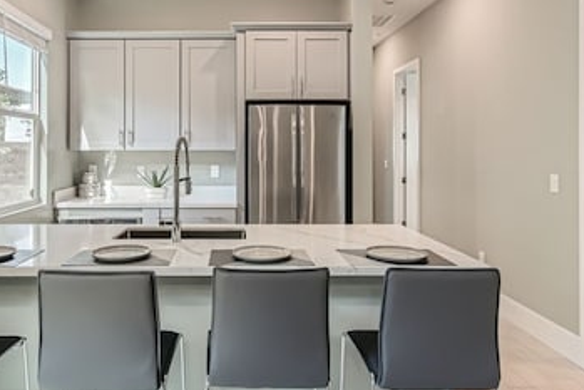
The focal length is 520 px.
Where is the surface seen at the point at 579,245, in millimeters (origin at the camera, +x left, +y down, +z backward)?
(-1713, 282, -3405)

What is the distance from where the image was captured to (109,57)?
14.3ft

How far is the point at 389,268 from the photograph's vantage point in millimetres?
1921

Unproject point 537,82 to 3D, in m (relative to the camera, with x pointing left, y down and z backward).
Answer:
(-1.67, -0.78, -3.72)

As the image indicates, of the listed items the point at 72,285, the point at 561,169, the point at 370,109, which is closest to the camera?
the point at 72,285

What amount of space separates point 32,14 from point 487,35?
3628mm

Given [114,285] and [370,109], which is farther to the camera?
[370,109]

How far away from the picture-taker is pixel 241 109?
4.24 metres

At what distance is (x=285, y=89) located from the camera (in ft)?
14.0

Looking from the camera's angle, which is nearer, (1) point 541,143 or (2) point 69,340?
(2) point 69,340

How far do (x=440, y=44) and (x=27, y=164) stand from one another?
13.5ft

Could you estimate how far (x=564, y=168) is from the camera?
3506 millimetres

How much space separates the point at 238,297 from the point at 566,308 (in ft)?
8.57

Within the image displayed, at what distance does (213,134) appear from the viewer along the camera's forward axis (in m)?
4.50

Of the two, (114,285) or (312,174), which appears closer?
(114,285)

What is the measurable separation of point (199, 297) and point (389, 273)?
2.90 feet

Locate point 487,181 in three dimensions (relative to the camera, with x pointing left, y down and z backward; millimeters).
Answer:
(-1606, -133, -4556)

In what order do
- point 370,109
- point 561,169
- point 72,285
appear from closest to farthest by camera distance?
point 72,285 → point 561,169 → point 370,109

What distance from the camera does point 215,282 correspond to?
1.82 m

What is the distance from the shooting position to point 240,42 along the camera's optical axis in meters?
4.23

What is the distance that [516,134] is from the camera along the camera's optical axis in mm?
4050

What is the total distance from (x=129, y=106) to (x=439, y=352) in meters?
3.42

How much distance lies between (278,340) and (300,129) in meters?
2.46
